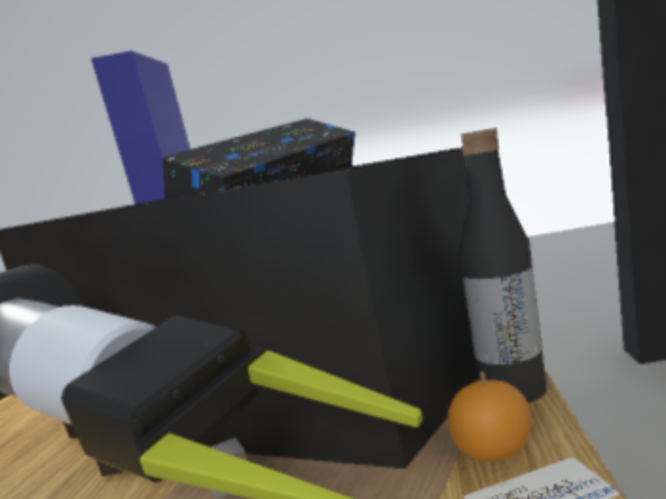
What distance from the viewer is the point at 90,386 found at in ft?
1.051

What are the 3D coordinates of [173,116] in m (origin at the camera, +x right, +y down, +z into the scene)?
(-0.565, -0.469, 2.355)

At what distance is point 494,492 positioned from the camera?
36.5 centimetres

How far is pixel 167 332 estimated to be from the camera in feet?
1.190

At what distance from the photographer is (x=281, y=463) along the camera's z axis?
47.7 centimetres

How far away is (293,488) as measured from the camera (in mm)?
262

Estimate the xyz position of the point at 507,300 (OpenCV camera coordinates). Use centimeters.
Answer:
(14.3, 4.2, 46.9)

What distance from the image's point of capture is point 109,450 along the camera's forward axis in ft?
1.052

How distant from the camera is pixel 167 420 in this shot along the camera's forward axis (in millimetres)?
310

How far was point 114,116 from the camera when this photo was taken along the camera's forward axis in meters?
2.172

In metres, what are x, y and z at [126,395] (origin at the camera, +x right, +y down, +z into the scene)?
(-0.102, 0.075, 0.309)

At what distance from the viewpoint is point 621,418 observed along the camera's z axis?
5.115 ft
